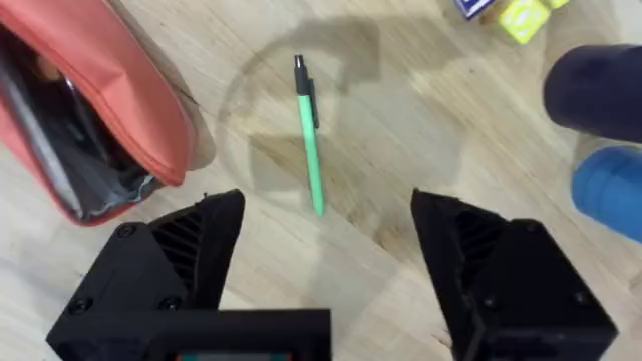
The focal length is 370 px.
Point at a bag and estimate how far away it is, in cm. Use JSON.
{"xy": [101, 111], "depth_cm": 24.0}
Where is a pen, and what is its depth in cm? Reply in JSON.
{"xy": [309, 149], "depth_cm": 32.7}
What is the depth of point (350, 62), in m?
0.315
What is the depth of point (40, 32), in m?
0.220
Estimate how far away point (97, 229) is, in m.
0.347
